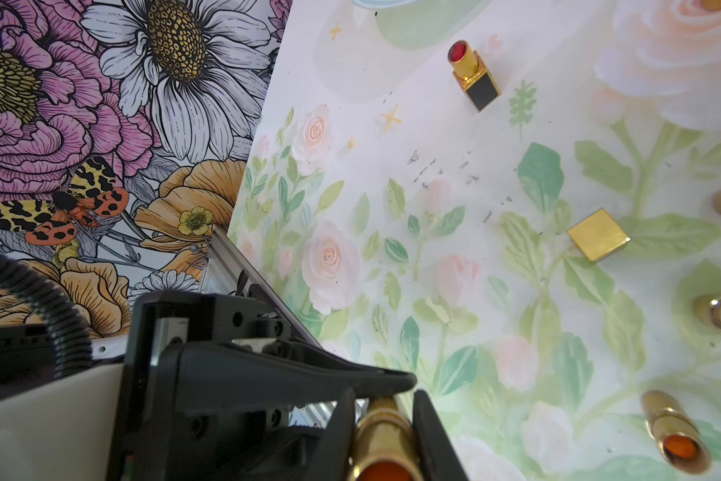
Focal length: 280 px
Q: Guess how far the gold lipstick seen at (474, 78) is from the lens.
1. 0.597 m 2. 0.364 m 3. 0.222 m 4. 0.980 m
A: 3
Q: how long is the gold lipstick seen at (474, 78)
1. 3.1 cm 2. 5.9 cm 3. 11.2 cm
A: 2
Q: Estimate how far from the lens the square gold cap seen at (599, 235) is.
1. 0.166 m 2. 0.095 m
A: 1
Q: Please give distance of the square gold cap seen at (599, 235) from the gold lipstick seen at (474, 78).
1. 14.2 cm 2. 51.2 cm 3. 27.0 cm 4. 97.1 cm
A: 1
